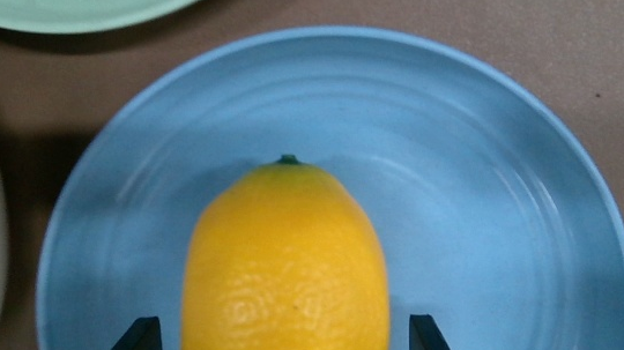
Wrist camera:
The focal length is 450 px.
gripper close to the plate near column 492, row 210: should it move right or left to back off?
Left.
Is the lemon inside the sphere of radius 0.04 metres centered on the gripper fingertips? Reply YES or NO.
NO.
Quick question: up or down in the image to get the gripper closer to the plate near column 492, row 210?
Up.
